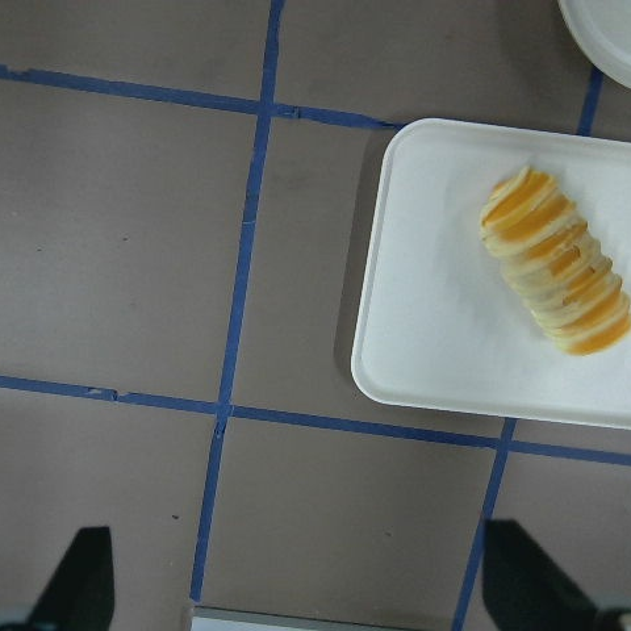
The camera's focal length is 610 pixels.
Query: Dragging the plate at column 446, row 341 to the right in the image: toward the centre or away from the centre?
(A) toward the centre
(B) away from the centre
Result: B
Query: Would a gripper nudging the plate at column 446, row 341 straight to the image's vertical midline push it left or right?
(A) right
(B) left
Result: B
